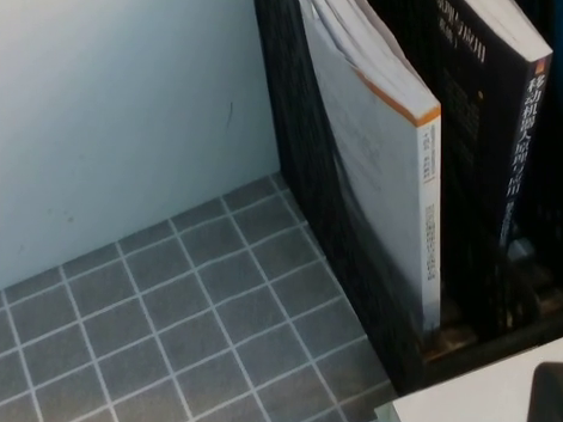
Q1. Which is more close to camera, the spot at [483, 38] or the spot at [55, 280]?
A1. the spot at [483, 38]

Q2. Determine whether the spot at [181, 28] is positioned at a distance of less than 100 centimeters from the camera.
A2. yep

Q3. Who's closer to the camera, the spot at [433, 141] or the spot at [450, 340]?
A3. the spot at [433, 141]

